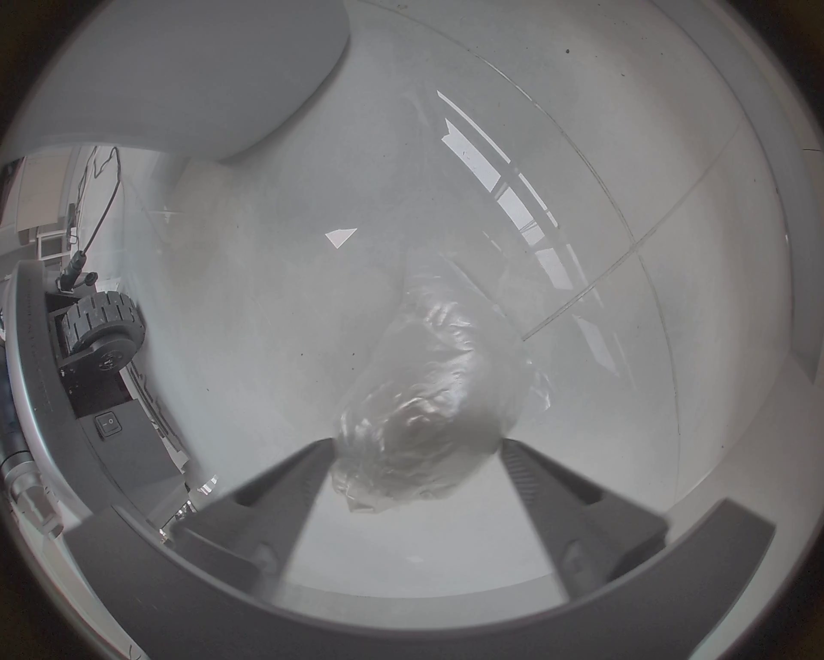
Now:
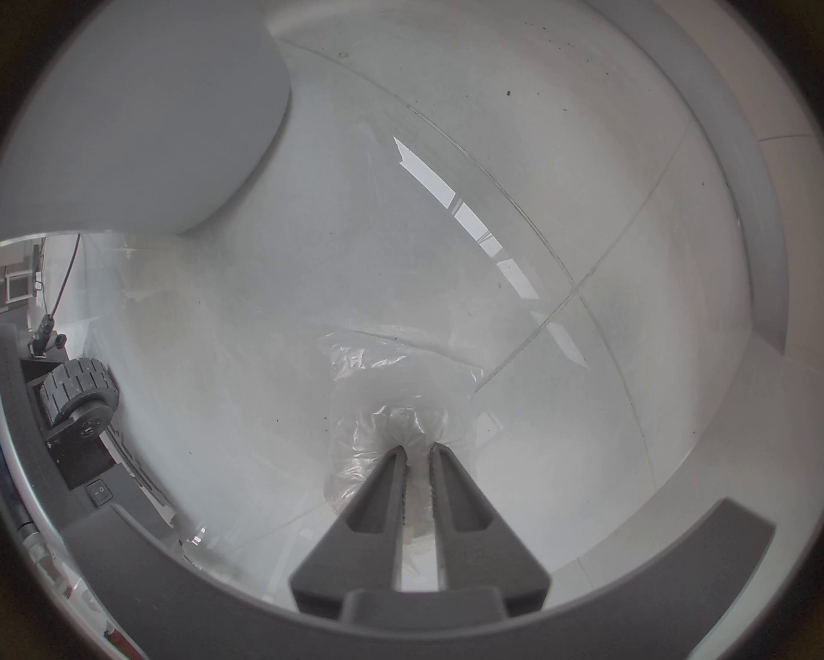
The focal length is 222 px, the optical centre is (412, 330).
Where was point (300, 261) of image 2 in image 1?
[349, 183]
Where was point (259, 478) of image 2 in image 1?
[273, 420]
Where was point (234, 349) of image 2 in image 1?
[268, 274]
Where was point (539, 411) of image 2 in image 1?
[585, 378]
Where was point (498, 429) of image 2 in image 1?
[540, 391]
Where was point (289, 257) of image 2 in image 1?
[337, 178]
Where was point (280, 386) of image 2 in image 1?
[310, 316]
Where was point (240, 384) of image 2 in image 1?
[269, 313]
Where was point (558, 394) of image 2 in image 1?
[608, 361]
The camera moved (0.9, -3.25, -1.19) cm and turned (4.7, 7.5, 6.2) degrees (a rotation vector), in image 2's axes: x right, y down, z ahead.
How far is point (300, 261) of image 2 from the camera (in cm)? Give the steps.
Same point in image 1: (349, 183)
Lens distortion: too large to triangulate
Depth by eye ~ 13.5 cm
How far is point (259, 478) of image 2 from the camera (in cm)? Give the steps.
Same point in image 1: (273, 420)
Lens distortion: too large to triangulate
Depth by eye ~ 17.2 cm
